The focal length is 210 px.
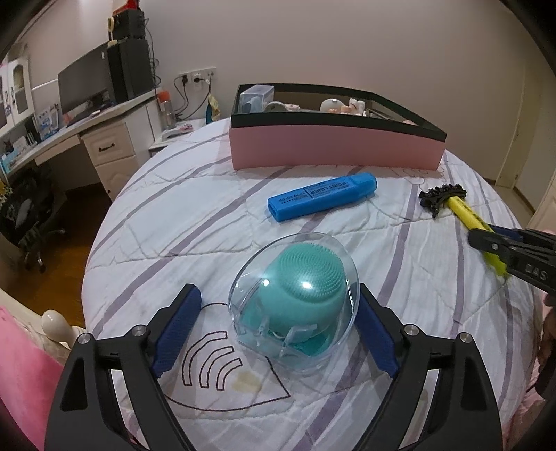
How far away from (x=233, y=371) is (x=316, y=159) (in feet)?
0.661

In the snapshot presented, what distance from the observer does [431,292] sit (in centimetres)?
10.6

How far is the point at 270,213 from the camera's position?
15.8 centimetres

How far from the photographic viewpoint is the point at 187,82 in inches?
40.14

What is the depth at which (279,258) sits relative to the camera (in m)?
0.090

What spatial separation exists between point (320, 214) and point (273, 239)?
4.4 cm

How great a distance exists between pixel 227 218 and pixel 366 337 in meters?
0.119

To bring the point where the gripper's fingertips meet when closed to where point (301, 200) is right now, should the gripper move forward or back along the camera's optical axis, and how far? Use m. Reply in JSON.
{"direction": "forward", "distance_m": 0.024}

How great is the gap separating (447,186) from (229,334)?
0.250m

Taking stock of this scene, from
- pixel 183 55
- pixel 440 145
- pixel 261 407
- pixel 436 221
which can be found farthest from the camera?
pixel 183 55

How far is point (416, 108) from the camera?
3.942ft

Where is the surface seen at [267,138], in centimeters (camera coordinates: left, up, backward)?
(0.6, 8.6, -19.2)

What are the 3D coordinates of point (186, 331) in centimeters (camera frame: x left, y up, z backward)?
(4.0, -4.8, -8.6)

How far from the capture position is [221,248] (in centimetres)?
13.4

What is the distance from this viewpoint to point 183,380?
75 millimetres

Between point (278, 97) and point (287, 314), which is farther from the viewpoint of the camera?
point (278, 97)

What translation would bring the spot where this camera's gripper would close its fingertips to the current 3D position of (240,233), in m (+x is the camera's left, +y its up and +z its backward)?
(0.021, 0.031, -0.013)

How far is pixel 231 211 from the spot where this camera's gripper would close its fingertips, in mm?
64

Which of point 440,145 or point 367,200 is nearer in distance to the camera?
point 367,200

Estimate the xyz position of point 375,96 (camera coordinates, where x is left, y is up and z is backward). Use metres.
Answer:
(-0.211, 0.271, -0.341)

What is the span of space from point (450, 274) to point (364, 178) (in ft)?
0.359

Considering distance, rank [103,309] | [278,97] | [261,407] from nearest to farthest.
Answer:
[261,407] → [103,309] → [278,97]

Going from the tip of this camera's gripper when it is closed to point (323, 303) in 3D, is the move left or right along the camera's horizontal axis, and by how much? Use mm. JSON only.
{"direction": "right", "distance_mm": 20}

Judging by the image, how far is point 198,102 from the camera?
1.133m

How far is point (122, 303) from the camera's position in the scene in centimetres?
10.1

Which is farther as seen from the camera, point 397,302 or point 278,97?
point 278,97

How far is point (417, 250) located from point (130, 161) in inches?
44.27
